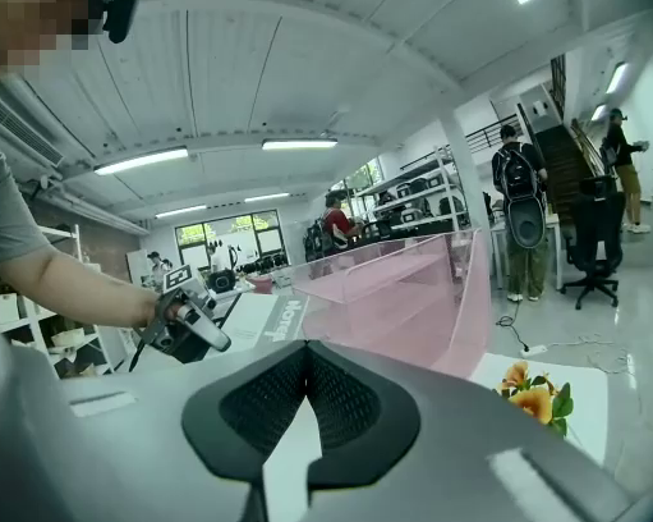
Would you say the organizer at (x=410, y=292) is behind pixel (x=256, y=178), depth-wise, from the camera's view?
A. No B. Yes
A.
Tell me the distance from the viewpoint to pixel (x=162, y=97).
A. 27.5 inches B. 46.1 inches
B.
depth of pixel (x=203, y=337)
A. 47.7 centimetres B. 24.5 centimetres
B.
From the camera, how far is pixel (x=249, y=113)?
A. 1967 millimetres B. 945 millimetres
A.
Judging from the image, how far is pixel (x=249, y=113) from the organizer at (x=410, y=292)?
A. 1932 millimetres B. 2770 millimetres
B.
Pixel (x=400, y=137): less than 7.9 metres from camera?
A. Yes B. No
A.
